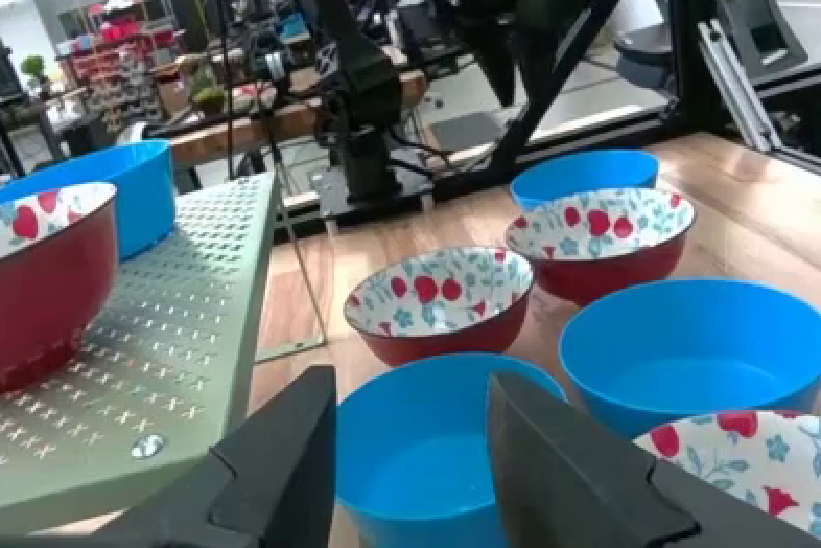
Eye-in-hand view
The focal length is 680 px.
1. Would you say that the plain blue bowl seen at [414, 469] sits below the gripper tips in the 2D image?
yes
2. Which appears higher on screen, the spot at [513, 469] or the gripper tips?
the gripper tips
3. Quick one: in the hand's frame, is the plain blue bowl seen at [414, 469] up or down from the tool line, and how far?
down 160 millimetres
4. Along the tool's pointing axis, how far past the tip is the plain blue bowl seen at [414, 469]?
211 millimetres
